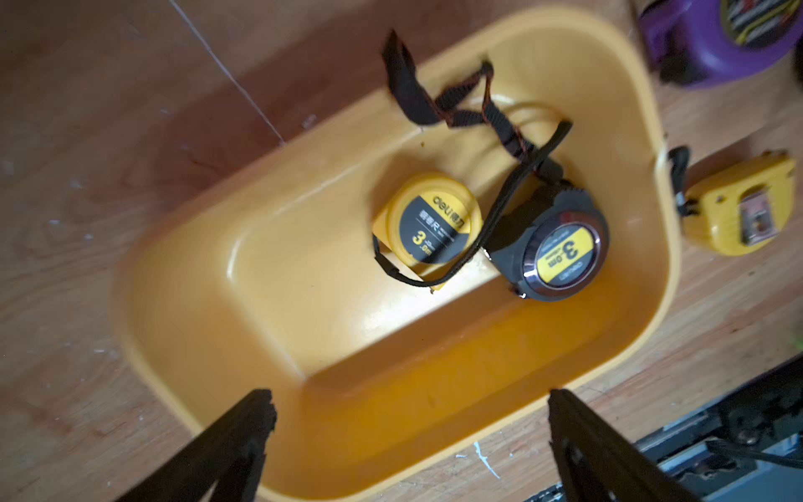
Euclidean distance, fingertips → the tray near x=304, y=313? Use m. 0.122 m
